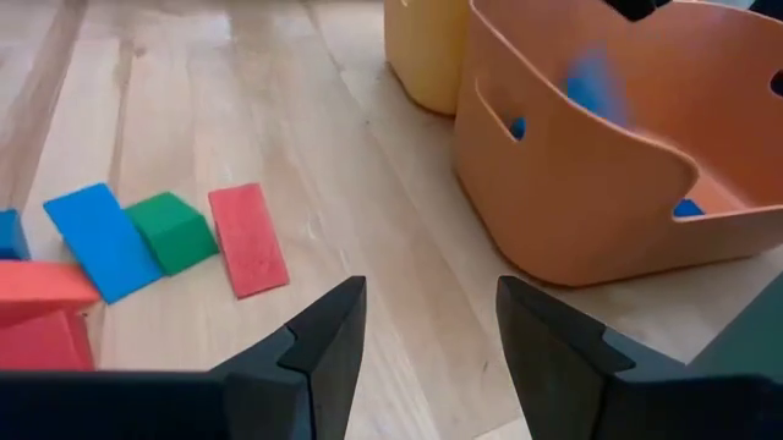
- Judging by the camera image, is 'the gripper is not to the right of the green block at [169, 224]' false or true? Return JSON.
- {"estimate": "false"}
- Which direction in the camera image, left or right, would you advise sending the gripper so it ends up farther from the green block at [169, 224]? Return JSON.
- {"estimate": "right"}
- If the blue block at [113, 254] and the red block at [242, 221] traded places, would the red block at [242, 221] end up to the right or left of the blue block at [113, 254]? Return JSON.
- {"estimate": "left"}
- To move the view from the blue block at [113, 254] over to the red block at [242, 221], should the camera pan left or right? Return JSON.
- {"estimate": "right"}
